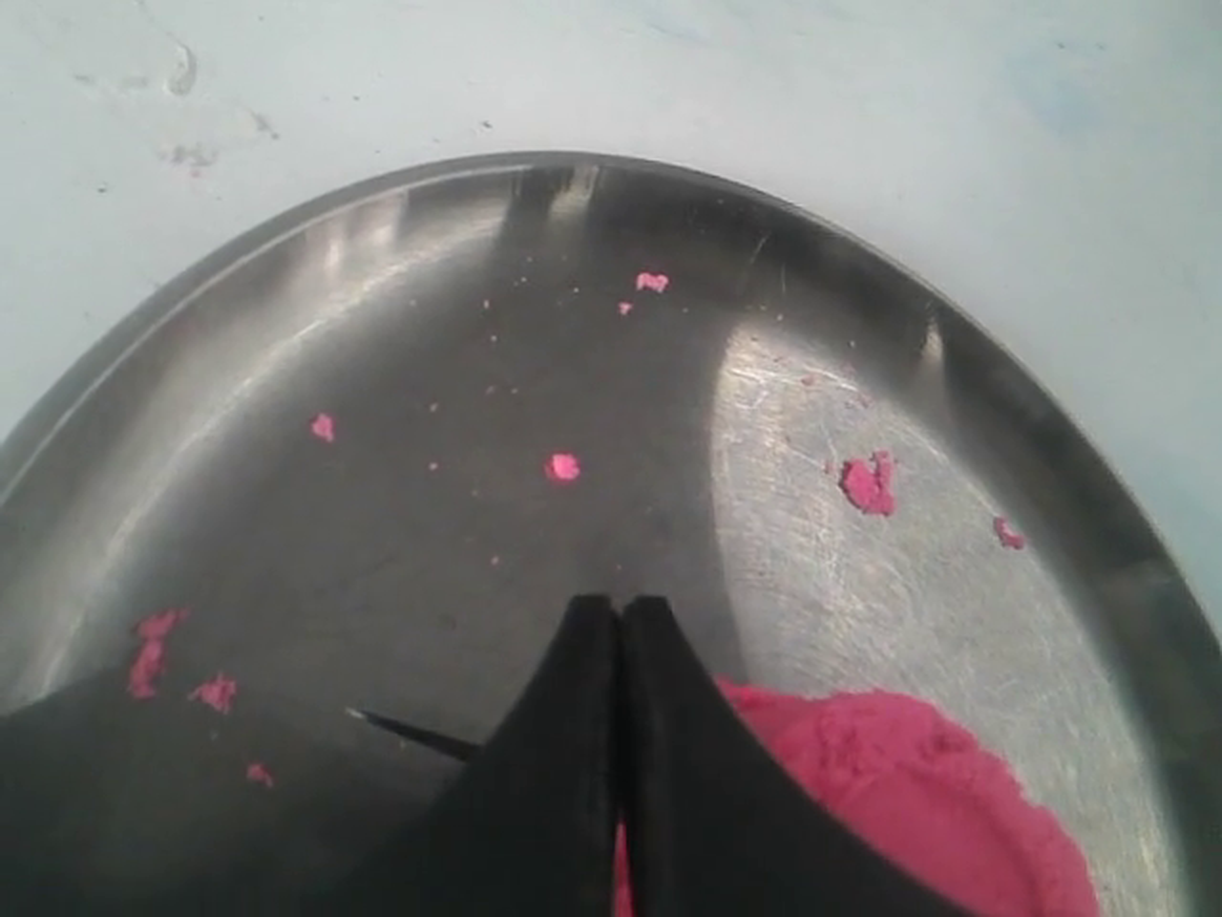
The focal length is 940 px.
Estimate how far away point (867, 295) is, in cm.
22.3
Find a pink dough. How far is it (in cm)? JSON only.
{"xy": [867, 488], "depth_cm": 20.6}
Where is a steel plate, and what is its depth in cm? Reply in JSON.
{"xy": [388, 568], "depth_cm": 14.5}
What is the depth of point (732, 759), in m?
0.080
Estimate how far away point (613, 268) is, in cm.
19.5
